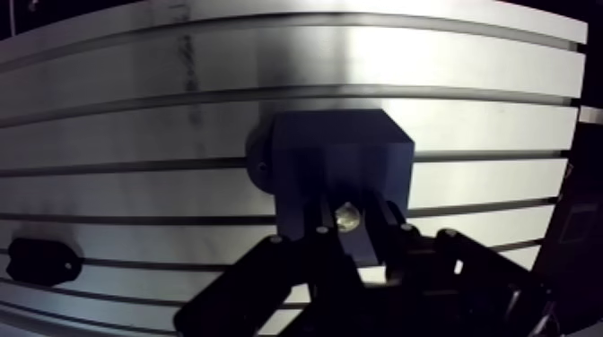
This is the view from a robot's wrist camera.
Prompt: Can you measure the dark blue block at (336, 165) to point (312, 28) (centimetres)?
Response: 9.8 cm

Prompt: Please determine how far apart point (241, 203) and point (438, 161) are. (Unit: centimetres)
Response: 15.7 cm

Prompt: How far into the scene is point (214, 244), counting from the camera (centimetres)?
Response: 28.2 cm

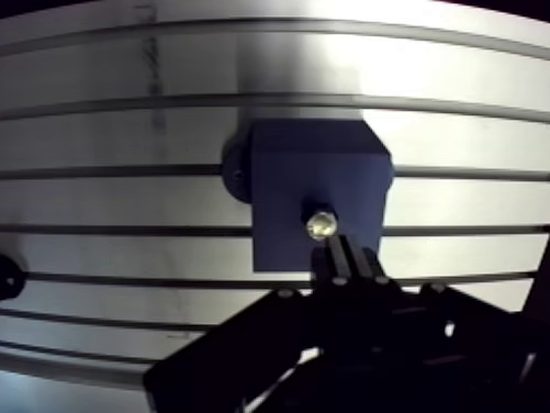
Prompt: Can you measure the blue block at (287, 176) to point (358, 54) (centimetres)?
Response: 10.3 cm

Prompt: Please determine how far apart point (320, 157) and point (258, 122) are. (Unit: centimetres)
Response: 6.4 cm

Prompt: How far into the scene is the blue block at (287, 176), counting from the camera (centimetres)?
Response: 22.1 cm

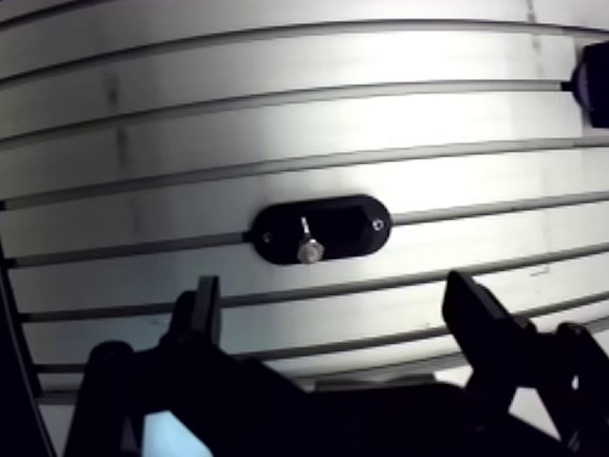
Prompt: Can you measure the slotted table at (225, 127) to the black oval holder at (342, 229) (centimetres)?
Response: 11.2 cm

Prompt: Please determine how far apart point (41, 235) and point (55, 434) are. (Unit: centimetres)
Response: 18.7 cm

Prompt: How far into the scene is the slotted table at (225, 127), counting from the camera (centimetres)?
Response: 33.1 cm

